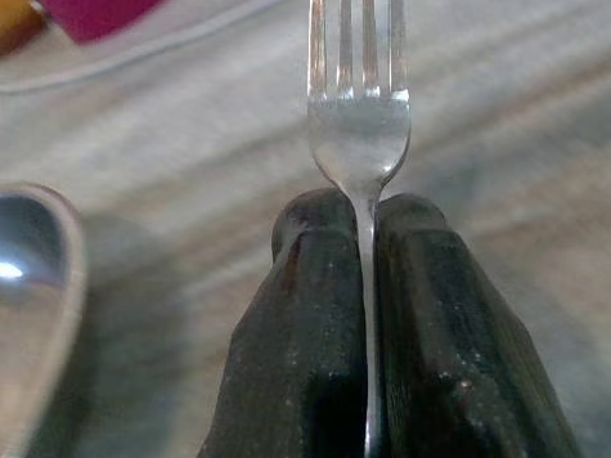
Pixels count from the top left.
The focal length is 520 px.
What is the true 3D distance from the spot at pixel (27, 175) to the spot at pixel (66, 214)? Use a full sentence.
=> Measured point to point, the spot at pixel (27, 175) and the spot at pixel (66, 214) are 10.2 centimeters apart.
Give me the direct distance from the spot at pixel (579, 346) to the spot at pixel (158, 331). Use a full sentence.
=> The spot at pixel (158, 331) lies at a distance from the spot at pixel (579, 346) of about 10.0 centimeters.
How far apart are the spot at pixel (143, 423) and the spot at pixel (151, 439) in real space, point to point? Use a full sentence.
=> The real-world distance between the spot at pixel (143, 423) and the spot at pixel (151, 439) is approximately 0.5 centimeters.
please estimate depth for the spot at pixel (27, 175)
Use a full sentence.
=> The picture puts the spot at pixel (27, 175) at a depth of 23.6 centimeters.
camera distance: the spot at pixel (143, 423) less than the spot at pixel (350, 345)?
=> No
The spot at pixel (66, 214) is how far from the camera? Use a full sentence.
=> From the viewpoint of this photo, the spot at pixel (66, 214) is 15.2 centimeters away.
